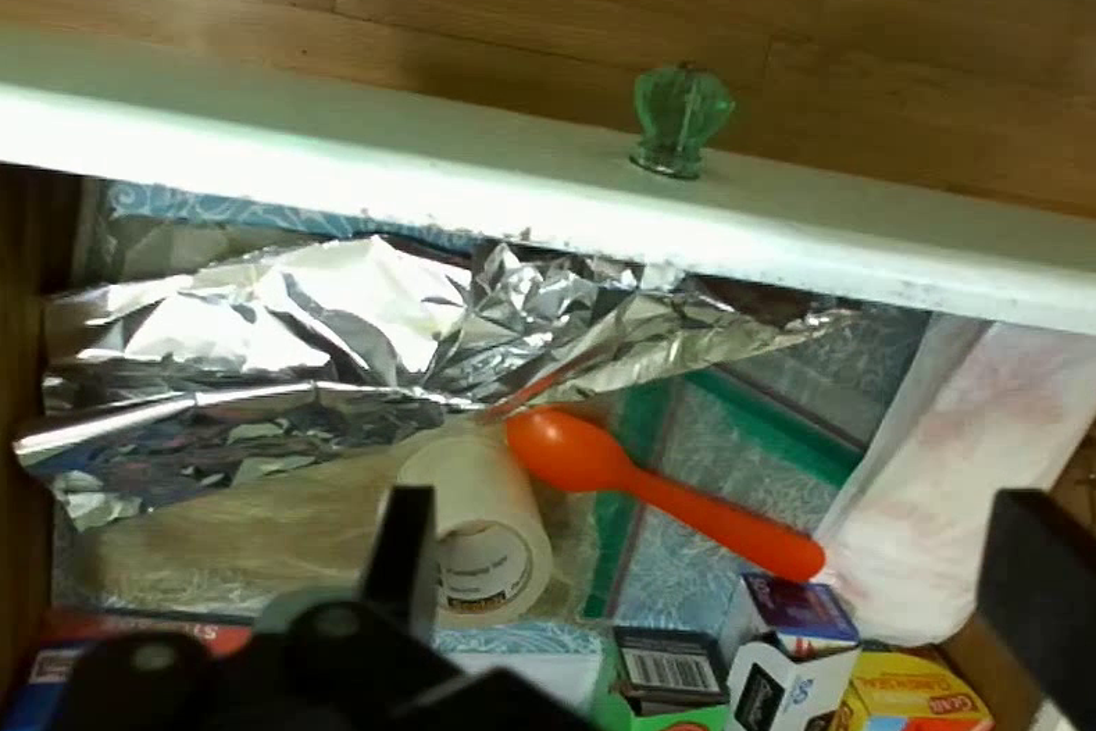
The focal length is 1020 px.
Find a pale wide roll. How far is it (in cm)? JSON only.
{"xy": [485, 507], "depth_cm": 36.8}
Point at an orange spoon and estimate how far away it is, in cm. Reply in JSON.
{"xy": [566, 449], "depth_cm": 40.2}
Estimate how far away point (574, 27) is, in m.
1.00
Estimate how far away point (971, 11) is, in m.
1.04
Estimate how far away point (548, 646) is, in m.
0.45
